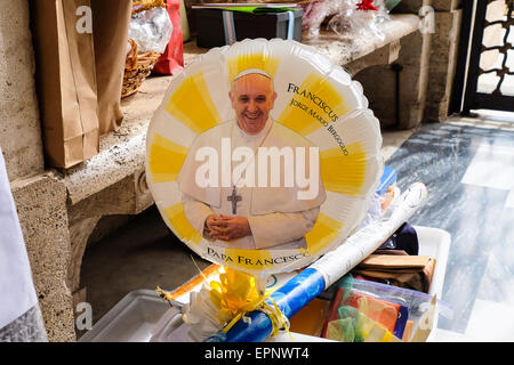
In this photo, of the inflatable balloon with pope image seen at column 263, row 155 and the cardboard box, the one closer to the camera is the inflatable balloon with pope image.
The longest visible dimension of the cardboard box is 31 centimeters.
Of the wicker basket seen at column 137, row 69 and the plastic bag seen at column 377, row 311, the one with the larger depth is the wicker basket.
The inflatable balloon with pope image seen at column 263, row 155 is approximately 41 centimeters in width.
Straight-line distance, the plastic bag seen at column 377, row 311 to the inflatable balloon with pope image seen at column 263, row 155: 49 centimeters.
